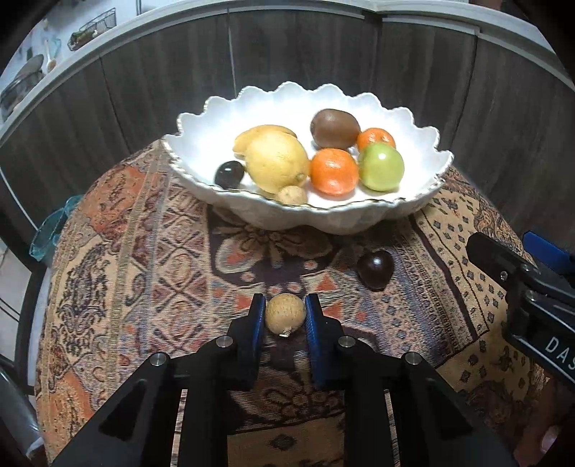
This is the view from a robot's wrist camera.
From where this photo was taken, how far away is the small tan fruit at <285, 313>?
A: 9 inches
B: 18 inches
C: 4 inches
C

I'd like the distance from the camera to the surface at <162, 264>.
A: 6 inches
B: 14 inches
A

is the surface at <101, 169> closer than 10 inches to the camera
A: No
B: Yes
A

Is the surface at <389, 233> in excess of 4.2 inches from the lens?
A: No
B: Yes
B

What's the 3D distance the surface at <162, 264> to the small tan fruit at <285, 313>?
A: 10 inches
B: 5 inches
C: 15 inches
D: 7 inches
B

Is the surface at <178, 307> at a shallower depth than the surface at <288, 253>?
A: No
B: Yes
B

